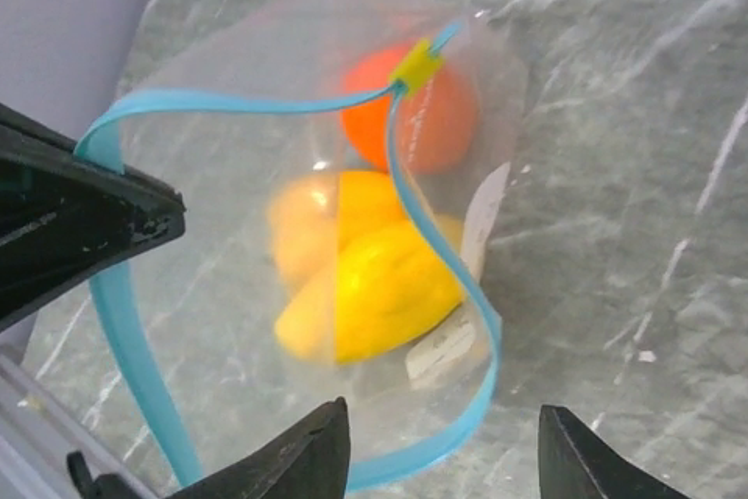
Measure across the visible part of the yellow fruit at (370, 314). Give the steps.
Physical size ≈ 5.4 cm
Endpoints: (332, 265), (396, 347)
Apparent size = sqrt((396 - 332)^2 + (347 - 265)^2) = 104 px
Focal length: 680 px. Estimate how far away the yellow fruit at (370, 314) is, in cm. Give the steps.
Distance = focal length * physical size / apparent size = 680 * 5.4 / 104 = 35.3 cm
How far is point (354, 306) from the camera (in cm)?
33.8
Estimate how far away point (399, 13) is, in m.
0.44
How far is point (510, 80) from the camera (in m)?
0.40
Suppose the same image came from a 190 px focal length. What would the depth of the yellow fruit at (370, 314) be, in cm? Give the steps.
Distance = focal length * physical size / apparent size = 190 * 5.4 / 104 = 9.9 cm
